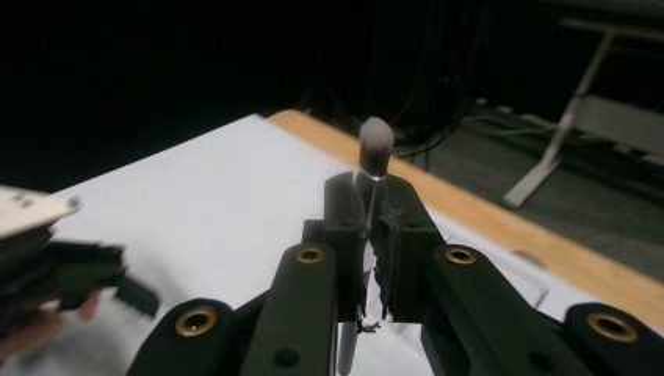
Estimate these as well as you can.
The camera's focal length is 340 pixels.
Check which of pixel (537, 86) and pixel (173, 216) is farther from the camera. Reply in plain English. It would be pixel (537, 86).
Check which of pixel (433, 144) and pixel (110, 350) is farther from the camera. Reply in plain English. It would be pixel (433, 144).
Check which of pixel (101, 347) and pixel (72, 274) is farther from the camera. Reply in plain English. It would be pixel (101, 347).
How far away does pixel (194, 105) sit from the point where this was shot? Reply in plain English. 45.1 inches from the camera.
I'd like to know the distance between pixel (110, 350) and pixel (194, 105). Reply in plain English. I get 38.0 inches.
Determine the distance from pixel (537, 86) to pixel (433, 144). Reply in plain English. Close to 27.7 inches.
